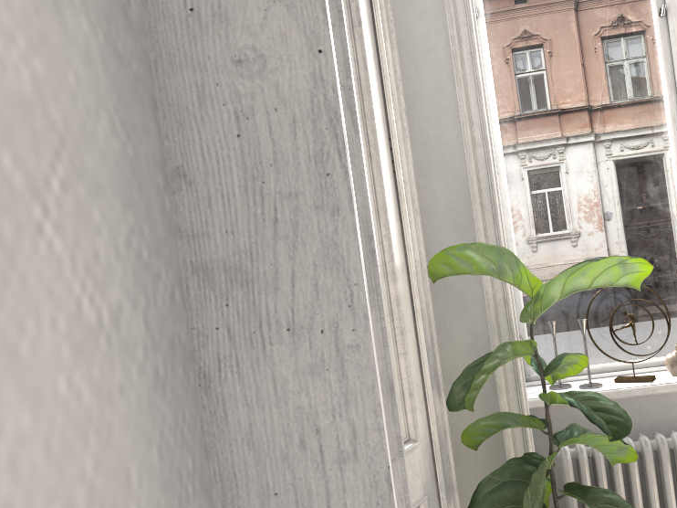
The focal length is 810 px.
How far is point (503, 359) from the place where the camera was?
2.65 meters

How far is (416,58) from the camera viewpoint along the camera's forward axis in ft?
10.5

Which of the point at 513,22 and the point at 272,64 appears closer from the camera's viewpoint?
the point at 272,64

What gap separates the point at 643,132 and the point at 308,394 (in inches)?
144

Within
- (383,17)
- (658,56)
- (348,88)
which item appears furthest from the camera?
(658,56)

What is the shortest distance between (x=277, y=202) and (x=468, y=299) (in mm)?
3007

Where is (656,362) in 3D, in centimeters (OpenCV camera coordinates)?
(141, 48, 358)

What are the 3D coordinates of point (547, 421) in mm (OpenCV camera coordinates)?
(696, 557, 2684)

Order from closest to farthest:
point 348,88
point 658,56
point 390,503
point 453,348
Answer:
point 390,503, point 348,88, point 453,348, point 658,56

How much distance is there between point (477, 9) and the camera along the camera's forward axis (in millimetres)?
3636

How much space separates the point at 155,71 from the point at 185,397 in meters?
0.09

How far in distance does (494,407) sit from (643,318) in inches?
36.0

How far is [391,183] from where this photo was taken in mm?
2469

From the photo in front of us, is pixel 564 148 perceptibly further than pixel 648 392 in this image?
Yes

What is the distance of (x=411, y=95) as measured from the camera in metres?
3.19

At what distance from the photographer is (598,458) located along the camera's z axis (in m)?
3.23

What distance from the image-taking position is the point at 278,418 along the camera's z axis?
0.75 feet

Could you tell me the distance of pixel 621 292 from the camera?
361 cm

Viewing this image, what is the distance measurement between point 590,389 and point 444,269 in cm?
113

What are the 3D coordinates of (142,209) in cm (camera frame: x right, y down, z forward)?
(-5, -1, 21)

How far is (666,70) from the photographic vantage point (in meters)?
3.55

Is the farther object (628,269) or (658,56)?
(658,56)

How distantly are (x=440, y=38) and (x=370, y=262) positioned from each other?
208cm
